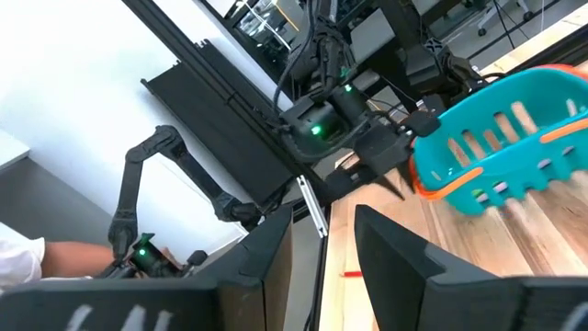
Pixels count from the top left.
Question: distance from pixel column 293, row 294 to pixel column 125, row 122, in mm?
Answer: Somewhere around 2940 millimetres.

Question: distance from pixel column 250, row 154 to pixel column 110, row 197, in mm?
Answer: Somewhere around 1647 millimetres.

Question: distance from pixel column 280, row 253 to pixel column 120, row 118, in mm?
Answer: Somewhere around 3348 millimetres.

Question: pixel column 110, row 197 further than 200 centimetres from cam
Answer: Yep

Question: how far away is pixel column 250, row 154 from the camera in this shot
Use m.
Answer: Maybe 3.259 metres.

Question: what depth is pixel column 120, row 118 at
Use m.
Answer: Roughly 2.892 metres.

